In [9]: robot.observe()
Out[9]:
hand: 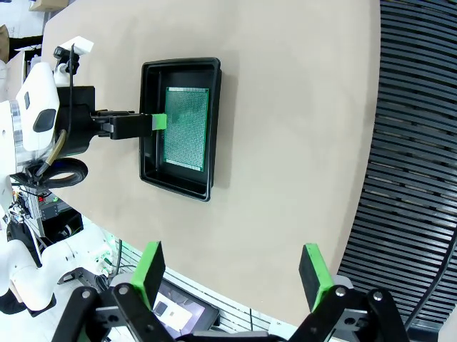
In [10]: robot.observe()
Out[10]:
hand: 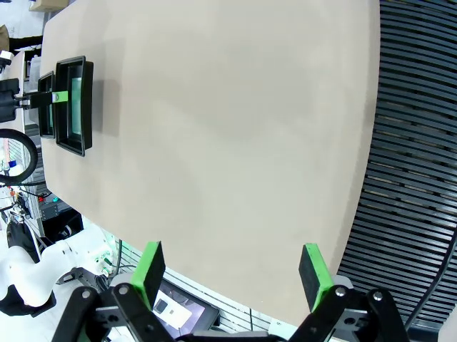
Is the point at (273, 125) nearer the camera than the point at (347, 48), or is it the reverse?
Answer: point at (347, 48)
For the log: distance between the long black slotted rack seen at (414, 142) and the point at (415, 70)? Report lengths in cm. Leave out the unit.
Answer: 7.2
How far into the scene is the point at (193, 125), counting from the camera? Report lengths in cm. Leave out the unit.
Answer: 36.5
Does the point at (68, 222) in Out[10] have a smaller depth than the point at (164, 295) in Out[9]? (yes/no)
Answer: No.
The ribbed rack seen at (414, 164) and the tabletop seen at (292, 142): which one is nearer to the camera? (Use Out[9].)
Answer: ribbed rack
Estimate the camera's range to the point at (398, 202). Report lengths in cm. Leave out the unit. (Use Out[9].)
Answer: 22.6
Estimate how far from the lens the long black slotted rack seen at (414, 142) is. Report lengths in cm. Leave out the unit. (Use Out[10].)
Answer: 20.6
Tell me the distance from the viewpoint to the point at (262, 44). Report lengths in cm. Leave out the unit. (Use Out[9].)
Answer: 28.3
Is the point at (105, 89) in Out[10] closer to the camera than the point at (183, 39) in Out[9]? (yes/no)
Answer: No.
